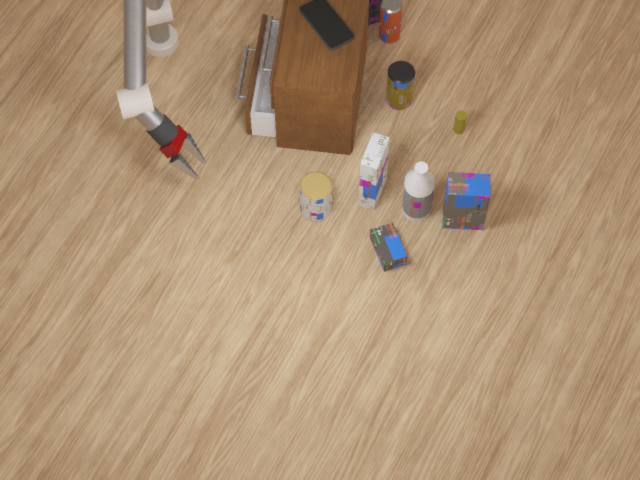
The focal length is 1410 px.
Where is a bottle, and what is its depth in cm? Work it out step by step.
Pixel: (418, 193)
Edge pixels: (404, 190), (432, 193)
Apparent size = sqrt((432 - 404)^2 + (193 - 190)^2) = 28 px
Actual size ≈ 6.3 cm
Distance from the camera = focal length * actual size / apparent size = 1410 * 6.3 / 28 = 317.2 cm
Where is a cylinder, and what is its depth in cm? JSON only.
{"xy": [460, 122], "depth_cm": 334.2}
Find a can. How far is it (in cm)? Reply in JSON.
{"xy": [390, 21], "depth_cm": 342.4}
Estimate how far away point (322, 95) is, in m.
3.149
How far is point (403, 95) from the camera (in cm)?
336.1
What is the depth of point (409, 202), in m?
3.214
